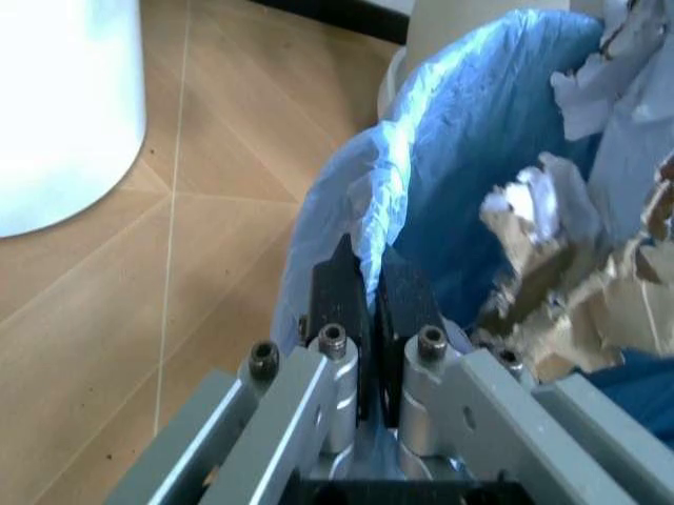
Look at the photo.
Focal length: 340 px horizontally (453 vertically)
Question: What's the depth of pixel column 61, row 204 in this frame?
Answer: 41.5 cm

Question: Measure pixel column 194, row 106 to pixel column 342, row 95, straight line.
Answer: 31.4 cm

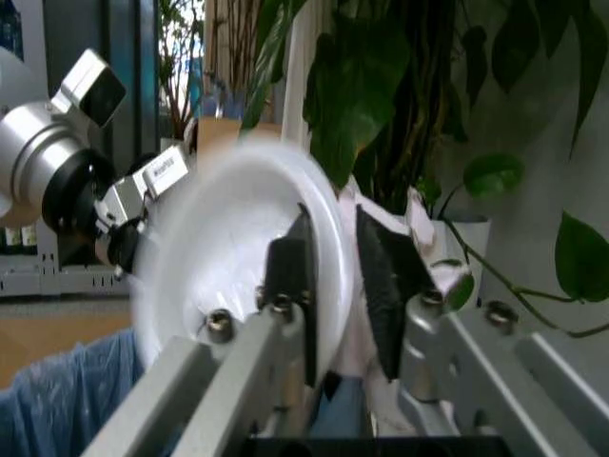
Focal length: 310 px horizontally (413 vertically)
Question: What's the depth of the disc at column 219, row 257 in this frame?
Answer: 16.0 cm

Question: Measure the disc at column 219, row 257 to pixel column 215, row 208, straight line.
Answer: 1.9 cm

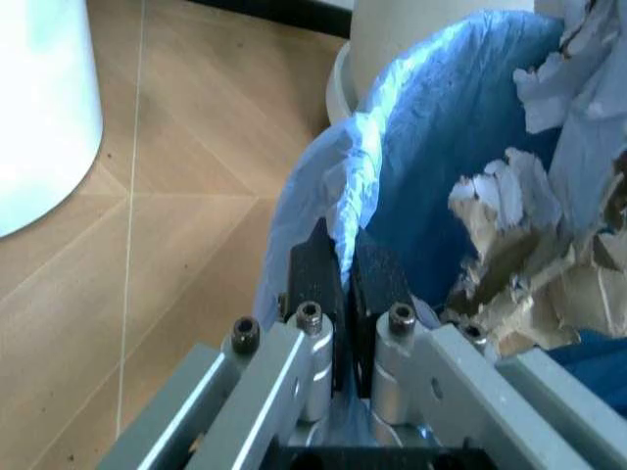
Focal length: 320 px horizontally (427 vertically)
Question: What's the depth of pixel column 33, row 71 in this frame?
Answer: 32.9 cm

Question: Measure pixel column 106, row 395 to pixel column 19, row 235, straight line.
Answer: 20.1 cm

